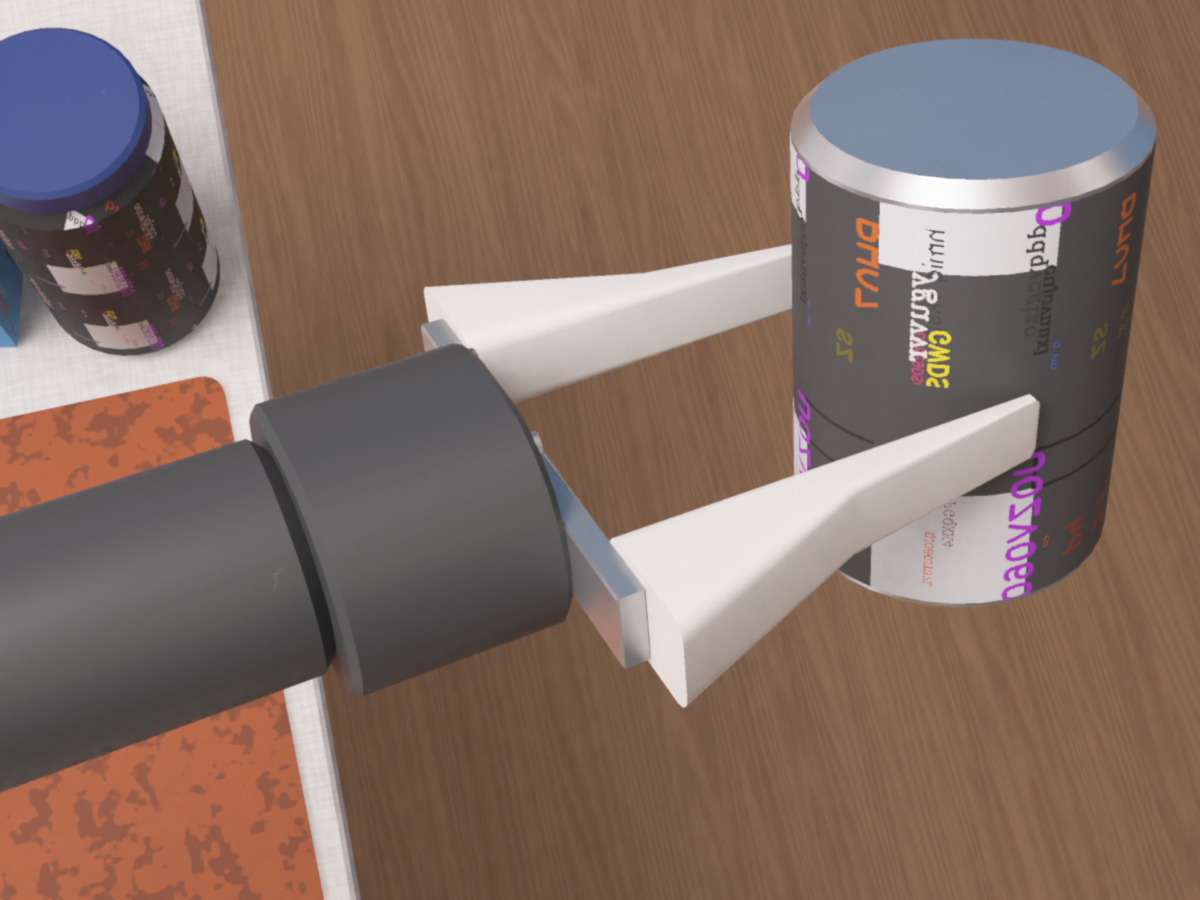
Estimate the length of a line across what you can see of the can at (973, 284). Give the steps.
True span ≈ 12.6 cm
Opposite edges: (973, 39), (973, 606)
Span in pixels = 606 - 39 = 567 px
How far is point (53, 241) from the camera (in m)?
0.60
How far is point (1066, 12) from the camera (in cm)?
178.0
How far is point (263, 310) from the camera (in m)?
1.62
